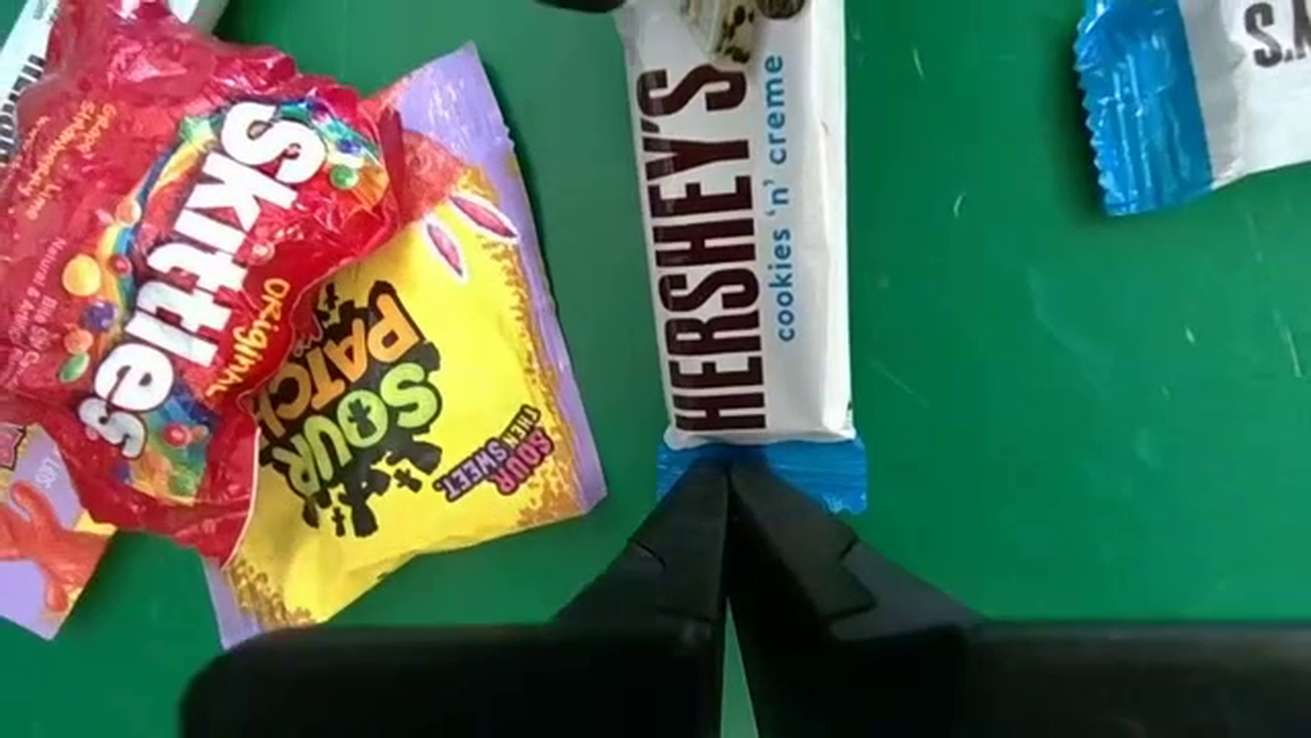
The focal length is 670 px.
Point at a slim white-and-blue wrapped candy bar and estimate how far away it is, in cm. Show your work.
Position in the image: (740, 228)
Endpoints: (649, 260), (847, 251)
Size in pixels = √((847 − 649)² + (260 − 251)²) = 198 px
Physical size ≈ 2.8 cm
Depth = focal length × physical size ÷ size in pixels = 670 × 2.8 ÷ 198 = 9.5 cm
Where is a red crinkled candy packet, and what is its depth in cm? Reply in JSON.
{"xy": [185, 308], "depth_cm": 9.3}
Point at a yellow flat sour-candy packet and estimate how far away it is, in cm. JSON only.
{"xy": [418, 443], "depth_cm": 10.4}
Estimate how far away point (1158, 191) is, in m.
0.097
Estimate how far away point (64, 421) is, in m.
0.098
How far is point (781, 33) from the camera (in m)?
0.086
